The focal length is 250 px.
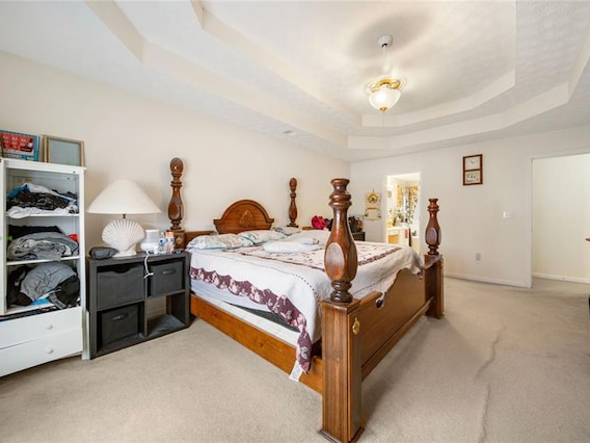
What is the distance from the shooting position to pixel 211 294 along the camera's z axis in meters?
2.35

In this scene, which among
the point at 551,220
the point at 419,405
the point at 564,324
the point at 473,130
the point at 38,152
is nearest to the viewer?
the point at 419,405

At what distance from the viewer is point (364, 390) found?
1625mm

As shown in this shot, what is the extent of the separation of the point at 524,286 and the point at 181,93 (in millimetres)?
5362

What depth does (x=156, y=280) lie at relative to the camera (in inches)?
90.8

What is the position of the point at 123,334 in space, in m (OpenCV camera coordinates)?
(-1.47, 0.97, 2.17)

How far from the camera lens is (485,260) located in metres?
4.25

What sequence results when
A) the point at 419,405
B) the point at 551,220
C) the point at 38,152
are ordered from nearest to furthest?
the point at 419,405 → the point at 38,152 → the point at 551,220

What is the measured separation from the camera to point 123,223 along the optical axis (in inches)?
86.6

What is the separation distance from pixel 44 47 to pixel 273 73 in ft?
5.89

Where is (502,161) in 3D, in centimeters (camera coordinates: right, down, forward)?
(331, -95, 410)

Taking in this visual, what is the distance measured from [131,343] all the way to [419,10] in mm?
3485

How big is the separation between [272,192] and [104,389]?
306cm

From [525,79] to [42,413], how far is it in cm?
474

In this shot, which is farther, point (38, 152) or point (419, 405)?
point (38, 152)

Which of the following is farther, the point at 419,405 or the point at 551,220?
the point at 551,220

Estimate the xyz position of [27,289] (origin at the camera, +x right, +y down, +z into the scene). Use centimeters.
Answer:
(-185, 47, 175)

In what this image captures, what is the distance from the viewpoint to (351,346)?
118 centimetres

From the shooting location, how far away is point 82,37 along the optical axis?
1819mm

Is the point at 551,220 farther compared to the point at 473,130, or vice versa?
the point at 551,220

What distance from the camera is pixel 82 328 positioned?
189cm

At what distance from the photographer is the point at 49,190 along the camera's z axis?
6.18ft

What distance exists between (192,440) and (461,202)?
4903mm
